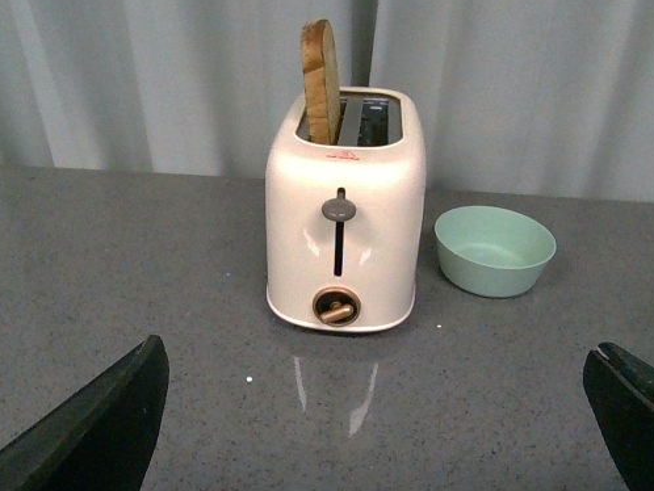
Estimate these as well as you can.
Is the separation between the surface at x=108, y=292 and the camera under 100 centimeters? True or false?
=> true
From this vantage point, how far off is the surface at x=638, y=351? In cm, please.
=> approx. 45.5 centimeters
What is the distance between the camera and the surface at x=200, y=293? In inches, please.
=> approx. 20.0 inches
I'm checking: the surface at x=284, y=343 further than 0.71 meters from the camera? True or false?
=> false
